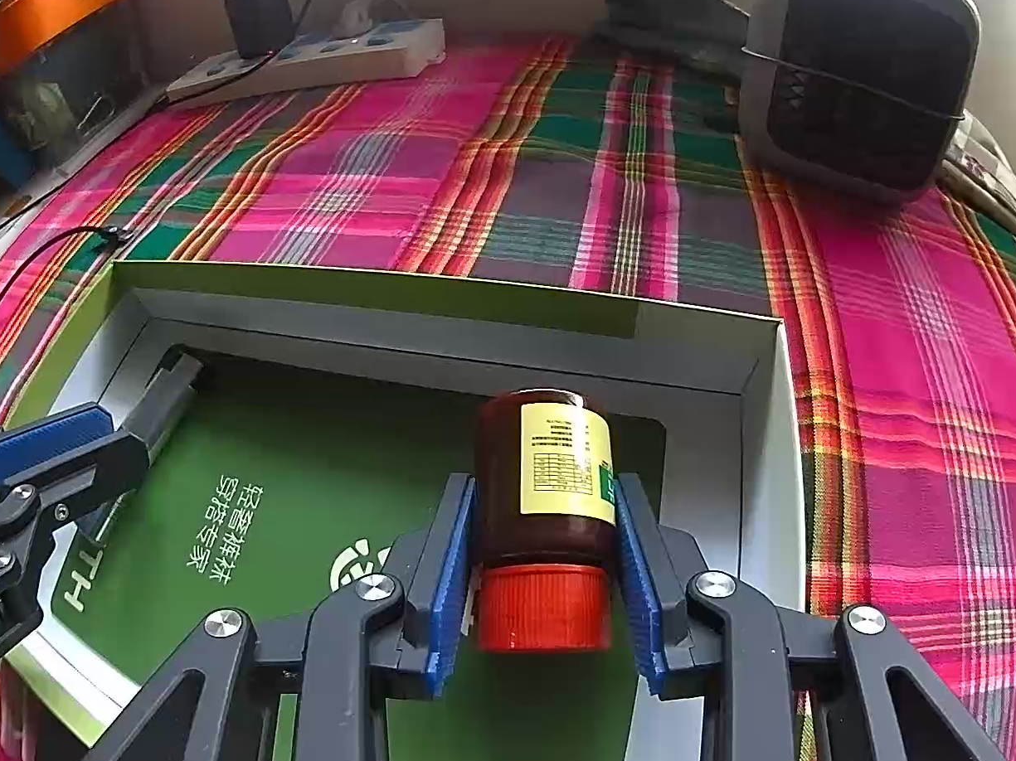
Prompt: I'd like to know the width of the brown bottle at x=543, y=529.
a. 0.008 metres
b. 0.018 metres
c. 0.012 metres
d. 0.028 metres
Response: d

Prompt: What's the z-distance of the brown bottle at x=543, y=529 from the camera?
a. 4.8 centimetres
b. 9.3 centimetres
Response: b

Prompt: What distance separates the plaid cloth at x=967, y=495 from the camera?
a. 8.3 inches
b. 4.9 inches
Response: b

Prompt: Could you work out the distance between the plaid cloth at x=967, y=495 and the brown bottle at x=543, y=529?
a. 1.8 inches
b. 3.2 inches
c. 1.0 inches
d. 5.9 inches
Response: d

